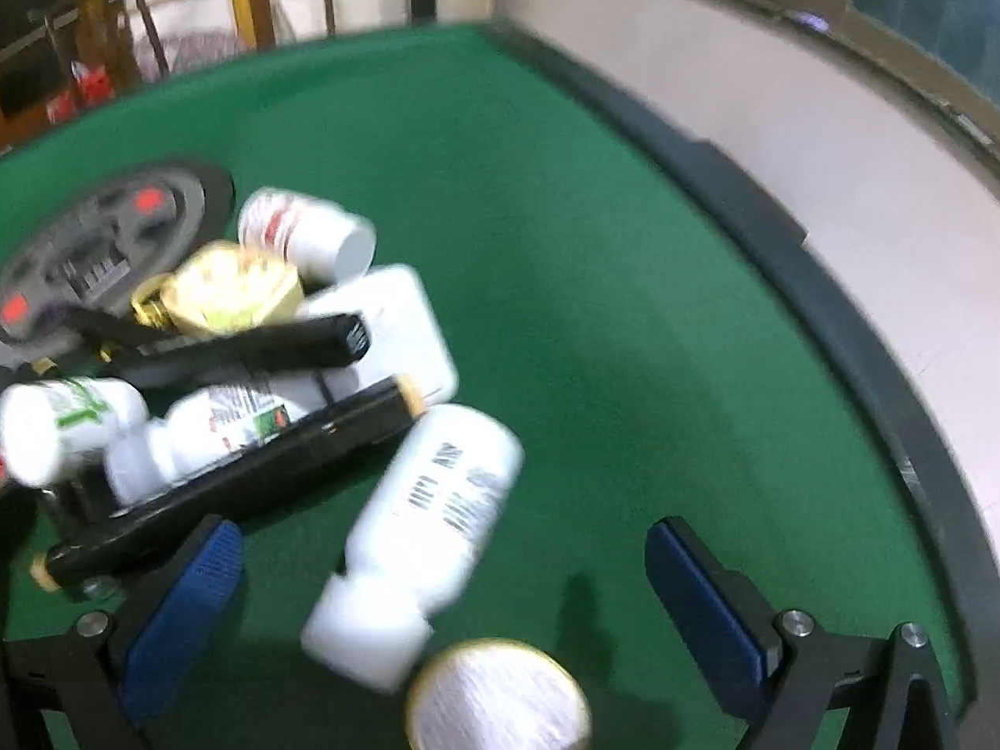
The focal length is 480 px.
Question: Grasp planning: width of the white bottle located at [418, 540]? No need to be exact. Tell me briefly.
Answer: Close to 32 mm.

